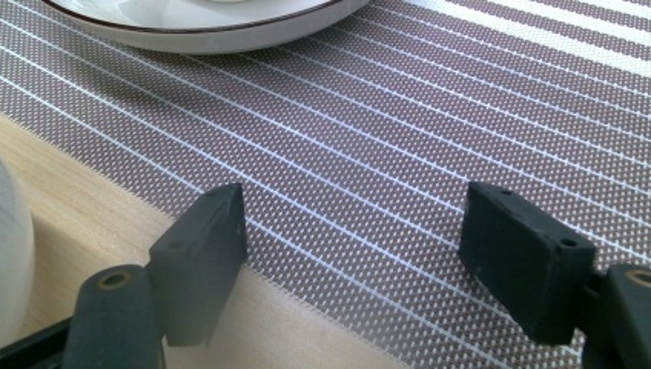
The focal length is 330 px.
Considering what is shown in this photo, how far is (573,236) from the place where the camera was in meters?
0.066

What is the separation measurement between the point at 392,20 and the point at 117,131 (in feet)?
0.441

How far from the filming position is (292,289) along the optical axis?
0.100m

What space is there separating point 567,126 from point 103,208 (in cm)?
17.6

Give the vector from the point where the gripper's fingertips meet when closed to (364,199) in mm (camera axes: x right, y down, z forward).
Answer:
(5, -1, 3)

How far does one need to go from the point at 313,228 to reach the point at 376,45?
0.096 m

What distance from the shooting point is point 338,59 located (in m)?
0.151

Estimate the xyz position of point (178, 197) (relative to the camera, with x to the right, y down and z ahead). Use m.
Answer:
(-0.051, 0.005, 0.116)

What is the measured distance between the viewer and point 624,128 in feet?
0.427

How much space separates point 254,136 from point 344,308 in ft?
0.235

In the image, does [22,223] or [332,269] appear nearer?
[22,223]

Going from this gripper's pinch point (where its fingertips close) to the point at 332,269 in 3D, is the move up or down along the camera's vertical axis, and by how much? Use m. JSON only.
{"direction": "down", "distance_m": 0.020}

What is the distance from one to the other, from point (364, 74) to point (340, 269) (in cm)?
8.7

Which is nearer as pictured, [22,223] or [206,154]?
[22,223]

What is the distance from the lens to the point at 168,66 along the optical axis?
15.0 cm

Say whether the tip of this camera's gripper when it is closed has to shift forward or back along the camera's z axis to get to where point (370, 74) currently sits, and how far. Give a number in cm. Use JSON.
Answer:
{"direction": "forward", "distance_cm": 3.4}

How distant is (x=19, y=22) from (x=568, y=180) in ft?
0.845

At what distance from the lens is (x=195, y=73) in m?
0.147

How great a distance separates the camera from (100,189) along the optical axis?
118mm

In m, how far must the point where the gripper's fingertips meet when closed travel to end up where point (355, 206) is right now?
0.003

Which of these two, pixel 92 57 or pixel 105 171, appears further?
pixel 92 57

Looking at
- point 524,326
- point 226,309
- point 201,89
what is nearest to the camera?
point 524,326

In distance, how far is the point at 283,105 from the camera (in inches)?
5.40

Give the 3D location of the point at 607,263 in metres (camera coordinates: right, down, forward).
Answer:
(0.088, 0.025, 0.103)

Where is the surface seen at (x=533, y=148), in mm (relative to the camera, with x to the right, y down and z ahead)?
(79, -13, 126)

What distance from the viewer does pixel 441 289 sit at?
0.328 ft

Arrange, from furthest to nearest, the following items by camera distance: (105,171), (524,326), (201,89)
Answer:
(201,89) → (105,171) → (524,326)
